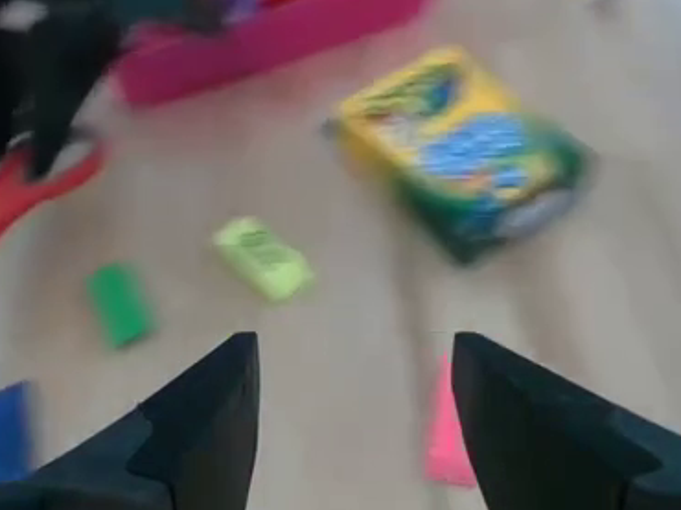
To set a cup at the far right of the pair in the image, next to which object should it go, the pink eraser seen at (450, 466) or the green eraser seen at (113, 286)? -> The pink eraser
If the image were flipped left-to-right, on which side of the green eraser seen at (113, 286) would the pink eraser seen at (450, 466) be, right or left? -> Left
